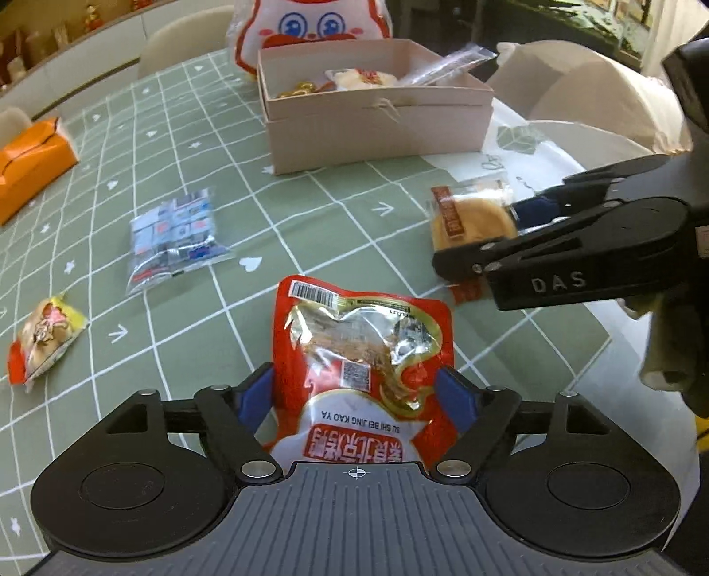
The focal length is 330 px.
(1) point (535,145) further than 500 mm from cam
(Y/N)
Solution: N
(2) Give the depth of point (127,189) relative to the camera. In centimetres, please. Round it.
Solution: The depth is 26 cm.
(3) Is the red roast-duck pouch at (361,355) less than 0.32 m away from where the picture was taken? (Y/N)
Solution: Y
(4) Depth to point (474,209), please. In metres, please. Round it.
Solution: 0.18 m.
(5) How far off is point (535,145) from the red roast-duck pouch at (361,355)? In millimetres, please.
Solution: It comes to 300 mm.
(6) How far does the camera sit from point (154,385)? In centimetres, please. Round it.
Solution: I'd estimate 15 cm.
